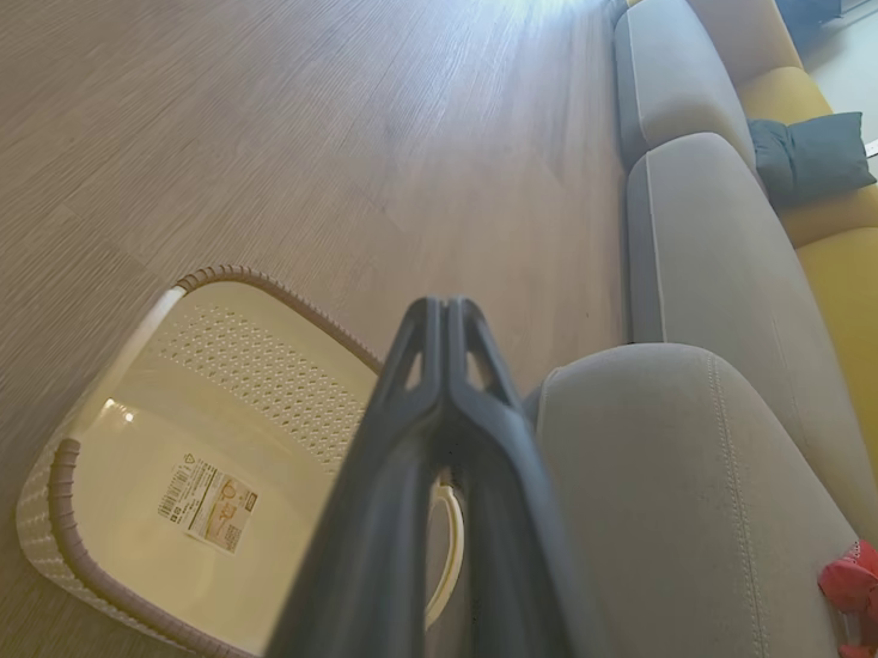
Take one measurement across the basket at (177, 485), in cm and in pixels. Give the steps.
Actual size ≈ 23.5 cm
Opposite edges: (121, 622), (265, 276)
Size in pixels = √((265 - 121)² + (622 - 276)²) = 375 px
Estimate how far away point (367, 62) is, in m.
0.990
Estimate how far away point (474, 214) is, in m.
1.070
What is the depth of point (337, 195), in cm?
79.9
